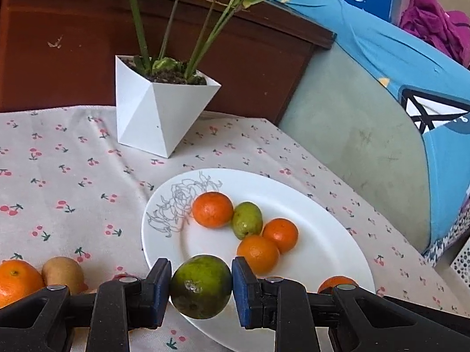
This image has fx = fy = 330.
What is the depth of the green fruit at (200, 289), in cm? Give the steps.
Physical size ≈ 2.8 cm
Endpoints: (200, 255), (200, 319)
Size in pixels = 319 - 255 = 64 px
Depth = focal length × physical size / size in pixels = 330 × 2.8 / 64 = 14.4 cm
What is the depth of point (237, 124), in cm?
46.1
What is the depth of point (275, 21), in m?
0.385
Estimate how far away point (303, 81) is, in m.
0.518
